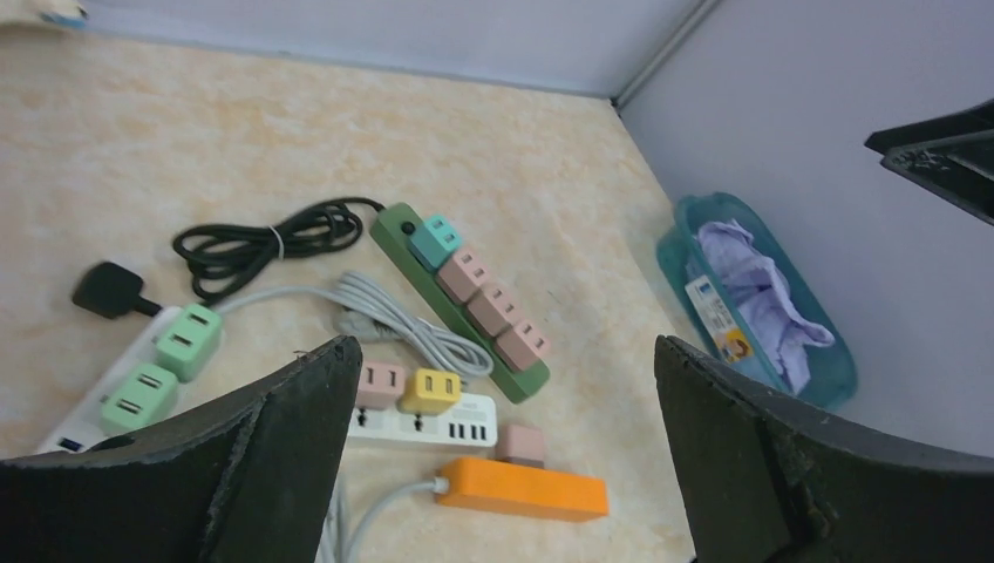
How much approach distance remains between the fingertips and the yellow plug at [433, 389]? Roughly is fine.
~12 centimetres.
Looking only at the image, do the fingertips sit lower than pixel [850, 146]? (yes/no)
Yes.
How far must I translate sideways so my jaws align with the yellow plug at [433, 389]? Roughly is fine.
Left 6 centimetres.
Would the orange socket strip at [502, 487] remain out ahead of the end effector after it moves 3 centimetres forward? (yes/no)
Yes.
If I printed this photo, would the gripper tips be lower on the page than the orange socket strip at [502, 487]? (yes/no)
No.
